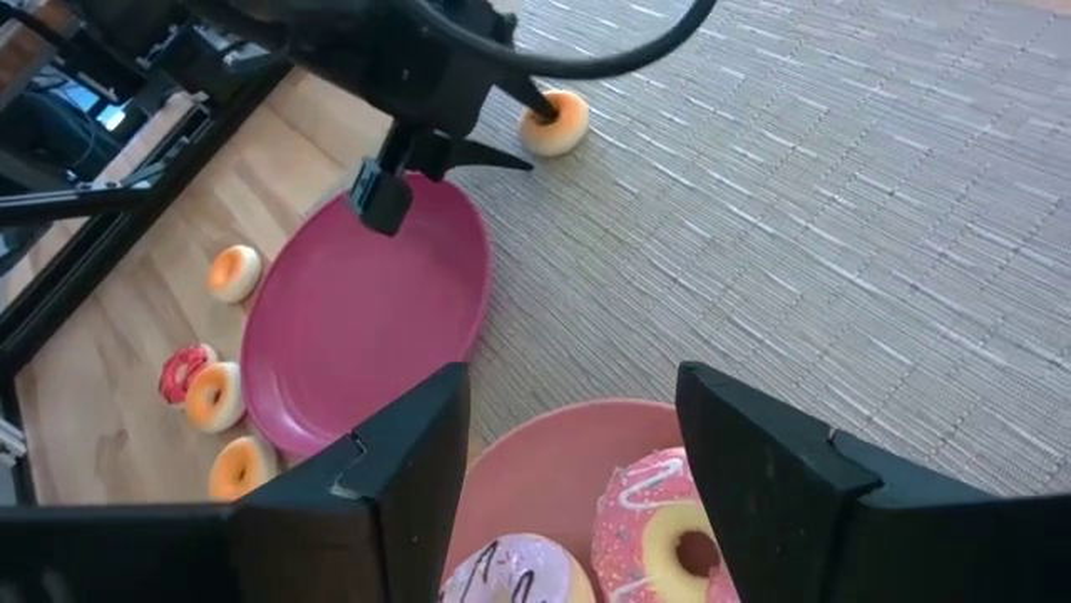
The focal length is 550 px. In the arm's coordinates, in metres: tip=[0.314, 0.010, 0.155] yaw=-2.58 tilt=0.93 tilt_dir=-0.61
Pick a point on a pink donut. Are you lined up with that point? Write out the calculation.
Pink donut: pixel (678, 536)
Where the gripper would land if lowered vertically: (731, 495)
Error right in the image ≈ -0.019 m
Error up in the image ≈ -0.019 m
Image right, in the arm's axes = (cos(yaw), sin(yaw)) = (cos(-2.58), sin(-2.58)) = (-0.846, -0.533)
Image up, in the arm's axes = (-sin(yaw), cos(yaw)) = (0.533, -0.846)
Move = error right × image right + error up × image up = -0.019 × (-0.846, -0.533) + (-0.019) × (0.533, -0.846) = (0.006, 0.026) m
Target = tip + move = (0.314, 0.010) + (0.006, 0.026) = (0.320, 0.036) m
Distance to move = √(0.006² + 0.026²) = 0.027 m
Lined up (within 0.02 m)? 0.027 ≥ 0.02, so no
